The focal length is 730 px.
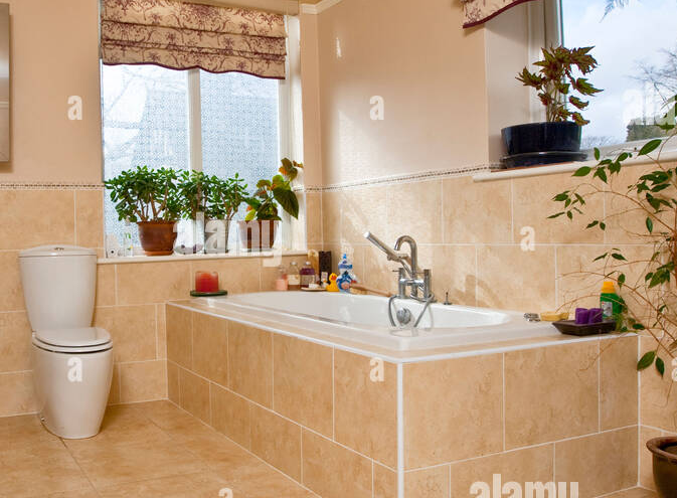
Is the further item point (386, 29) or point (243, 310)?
point (386, 29)

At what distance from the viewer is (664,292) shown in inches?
99.6

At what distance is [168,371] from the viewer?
3.74 meters

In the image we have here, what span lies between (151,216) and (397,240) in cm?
129

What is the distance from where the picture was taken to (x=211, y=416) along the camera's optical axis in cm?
321

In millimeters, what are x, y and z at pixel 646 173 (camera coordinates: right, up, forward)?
(966, 235, 2534)

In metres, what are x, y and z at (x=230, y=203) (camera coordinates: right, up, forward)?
(-0.60, 0.25, 4.01)

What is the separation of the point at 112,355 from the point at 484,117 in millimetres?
1903

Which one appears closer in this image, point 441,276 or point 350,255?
point 441,276

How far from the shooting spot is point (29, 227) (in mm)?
3418

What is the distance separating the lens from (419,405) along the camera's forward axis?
2.08 m

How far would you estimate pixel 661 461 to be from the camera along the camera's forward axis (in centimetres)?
223

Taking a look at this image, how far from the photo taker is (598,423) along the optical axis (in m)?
2.50

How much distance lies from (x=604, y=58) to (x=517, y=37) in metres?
0.42

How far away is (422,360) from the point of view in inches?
82.7

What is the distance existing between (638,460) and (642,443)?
0.20ft

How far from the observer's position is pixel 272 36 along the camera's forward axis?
417cm

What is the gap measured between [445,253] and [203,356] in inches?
46.5

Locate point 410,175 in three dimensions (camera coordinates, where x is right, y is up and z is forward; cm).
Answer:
(33, 34, 358)

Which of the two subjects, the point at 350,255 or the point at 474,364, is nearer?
the point at 474,364

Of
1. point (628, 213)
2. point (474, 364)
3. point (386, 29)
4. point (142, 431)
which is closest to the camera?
point (474, 364)

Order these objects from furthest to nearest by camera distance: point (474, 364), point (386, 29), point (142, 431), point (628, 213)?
point (386, 29) > point (142, 431) > point (628, 213) > point (474, 364)

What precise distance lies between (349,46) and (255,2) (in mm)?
587
